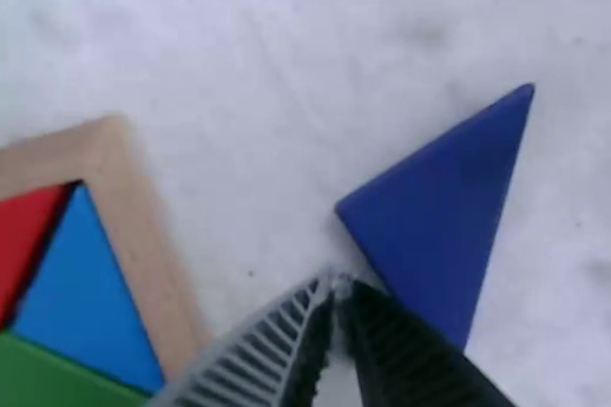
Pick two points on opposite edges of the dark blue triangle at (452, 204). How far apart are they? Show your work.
Physical size ≈ 2.9 cm
Edge pixels: (368, 182), (500, 217)
Size in pixels = √((500 − 368)² + (217 − 182)²) = 137 px
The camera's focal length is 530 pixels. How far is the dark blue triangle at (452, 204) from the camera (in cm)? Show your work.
Distance = focal length × physical size / size in pixels = 530 × 2.9 / 137 = 11.2 cm
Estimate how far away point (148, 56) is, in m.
0.107
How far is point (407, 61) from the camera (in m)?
0.109
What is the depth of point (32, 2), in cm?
10.4
